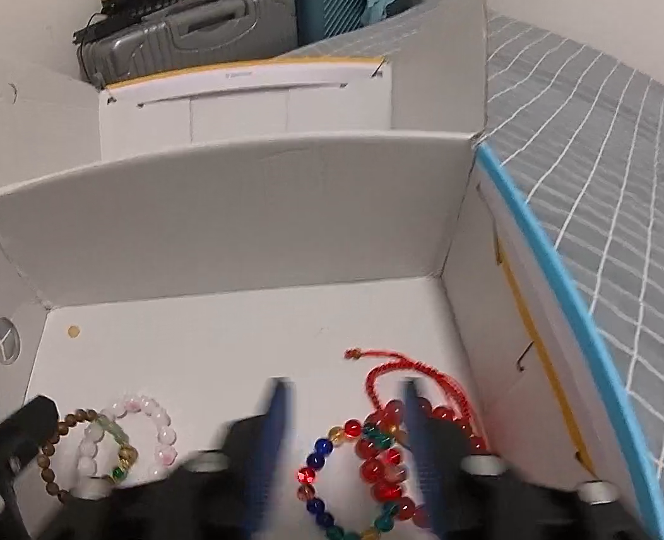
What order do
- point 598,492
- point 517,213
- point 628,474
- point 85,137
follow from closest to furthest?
point 598,492
point 628,474
point 517,213
point 85,137

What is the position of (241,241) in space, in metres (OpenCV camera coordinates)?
(-0.058, -0.019, 0.246)

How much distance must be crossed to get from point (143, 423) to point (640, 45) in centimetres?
123.7

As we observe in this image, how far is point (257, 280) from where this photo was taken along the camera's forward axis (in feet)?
0.903

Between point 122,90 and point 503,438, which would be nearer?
point 503,438

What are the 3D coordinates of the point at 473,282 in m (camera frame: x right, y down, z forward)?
(0.086, 0.007, 0.226)

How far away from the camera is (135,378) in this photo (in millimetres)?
232

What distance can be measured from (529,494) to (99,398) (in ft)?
0.848

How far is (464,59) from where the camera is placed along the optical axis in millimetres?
219

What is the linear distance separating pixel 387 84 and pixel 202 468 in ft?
1.421

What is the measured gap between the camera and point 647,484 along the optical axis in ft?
0.264

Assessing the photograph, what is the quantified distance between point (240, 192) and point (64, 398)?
19.3 cm

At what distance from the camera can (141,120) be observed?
38.9 centimetres

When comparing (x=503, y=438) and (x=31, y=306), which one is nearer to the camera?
(x=503, y=438)

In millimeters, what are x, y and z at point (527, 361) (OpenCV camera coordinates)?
(93, 43, 165)

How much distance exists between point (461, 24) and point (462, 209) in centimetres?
13.2

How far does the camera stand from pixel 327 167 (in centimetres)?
21.2

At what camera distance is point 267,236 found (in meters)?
0.245

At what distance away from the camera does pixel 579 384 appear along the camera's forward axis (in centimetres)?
12.3

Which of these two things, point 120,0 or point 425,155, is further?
point 120,0

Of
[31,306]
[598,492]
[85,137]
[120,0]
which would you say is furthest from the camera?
[120,0]

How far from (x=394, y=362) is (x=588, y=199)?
339 millimetres

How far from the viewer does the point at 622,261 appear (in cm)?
31.2
